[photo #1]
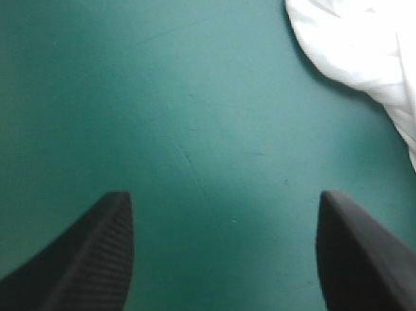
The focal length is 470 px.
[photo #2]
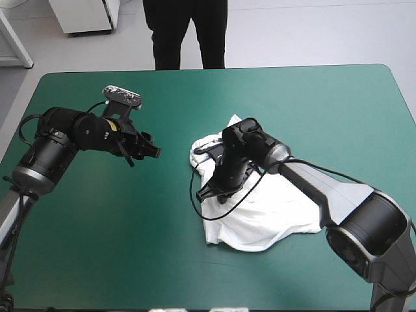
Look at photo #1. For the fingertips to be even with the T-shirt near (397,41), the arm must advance 0.202 meters.
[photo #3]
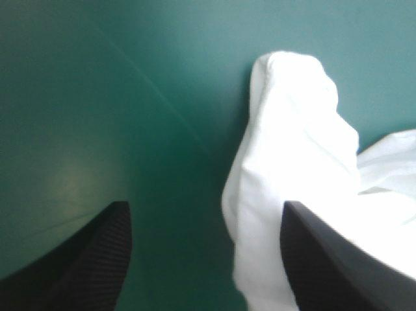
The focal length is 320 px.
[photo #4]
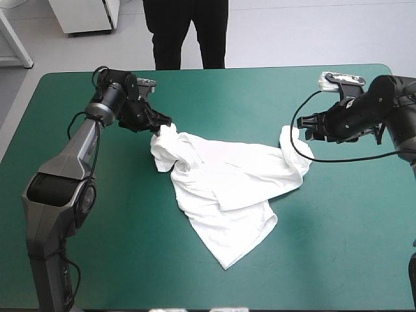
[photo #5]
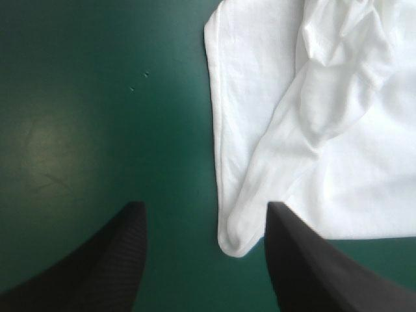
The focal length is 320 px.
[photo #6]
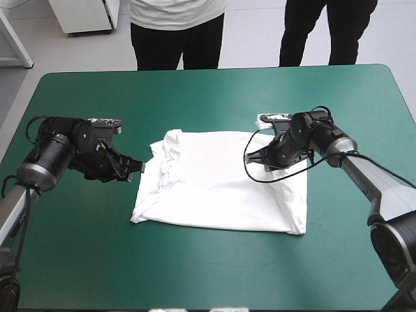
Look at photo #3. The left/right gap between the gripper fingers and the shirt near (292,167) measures 0.037 meters right.
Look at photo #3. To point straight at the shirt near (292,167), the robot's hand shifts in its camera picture up.
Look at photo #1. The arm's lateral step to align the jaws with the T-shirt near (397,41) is 0.115 meters right.
